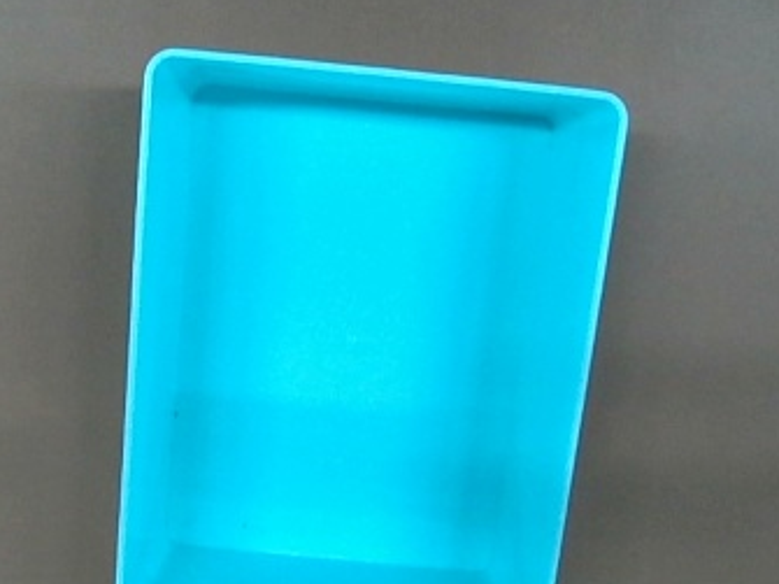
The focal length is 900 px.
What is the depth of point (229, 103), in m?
0.54
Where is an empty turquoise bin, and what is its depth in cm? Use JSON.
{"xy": [143, 354], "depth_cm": 48.5}
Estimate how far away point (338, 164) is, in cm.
54.4
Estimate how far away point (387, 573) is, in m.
0.58
